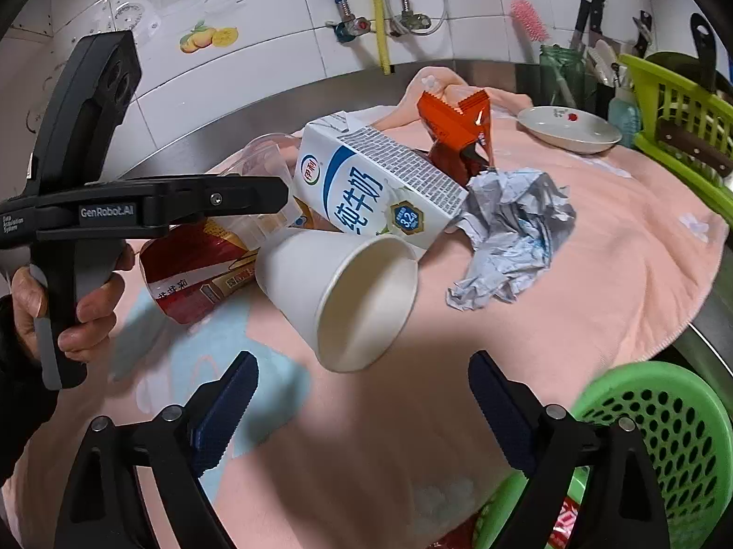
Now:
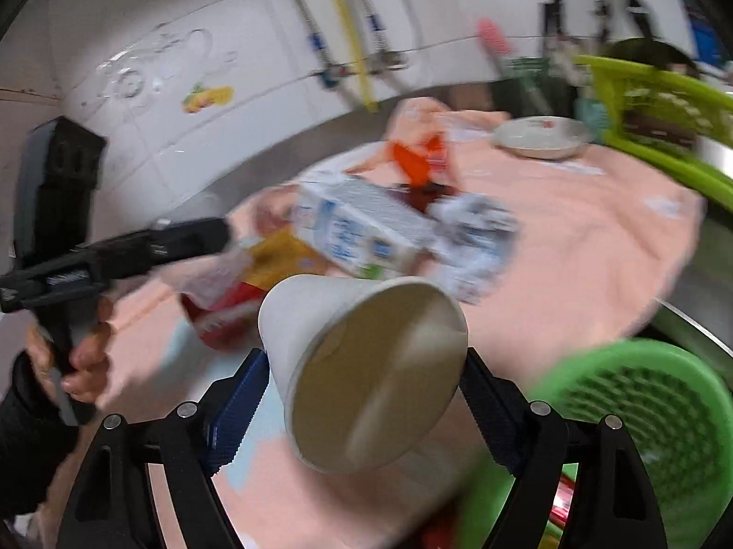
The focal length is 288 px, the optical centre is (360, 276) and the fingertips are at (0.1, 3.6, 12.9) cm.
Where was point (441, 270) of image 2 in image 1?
[473, 255]
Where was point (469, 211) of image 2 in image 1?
[525, 189]
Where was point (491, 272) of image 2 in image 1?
[535, 266]
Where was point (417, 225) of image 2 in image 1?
[453, 193]
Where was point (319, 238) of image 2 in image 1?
[326, 197]
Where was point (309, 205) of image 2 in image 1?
[317, 155]
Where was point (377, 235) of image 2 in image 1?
[404, 199]
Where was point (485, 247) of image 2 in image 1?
[530, 235]
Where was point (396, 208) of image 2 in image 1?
[427, 170]
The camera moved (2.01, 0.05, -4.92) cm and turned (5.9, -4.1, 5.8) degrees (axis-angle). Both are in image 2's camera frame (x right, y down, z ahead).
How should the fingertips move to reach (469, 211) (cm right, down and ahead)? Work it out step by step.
Match in image 1: (525, 189)
Lens distortion: too large to triangulate
Depth: about 17.7 cm
Right of the camera: about 7.2 cm
Down from the camera: about -4.3 cm
Offset = (right, down, depth) - fingertips = (7.2, -4.3, 17.7) - (0.1, 3.6, 12.9) = (7.1, -7.9, 4.8) cm
Between the fingers? no
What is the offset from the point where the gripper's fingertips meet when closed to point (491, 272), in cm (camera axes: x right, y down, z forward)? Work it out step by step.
Match in image 1: (535, 266)
Lens distortion: too large to triangulate
Depth: about 19.1 cm
Right of the camera: about 9.3 cm
Down from the camera: about -0.3 cm
Offset = (right, down, depth) - fingertips = (9.3, -0.3, 19.1) - (0.1, 3.6, 12.9) = (9.2, -3.9, 6.2) cm
Between the fingers? no
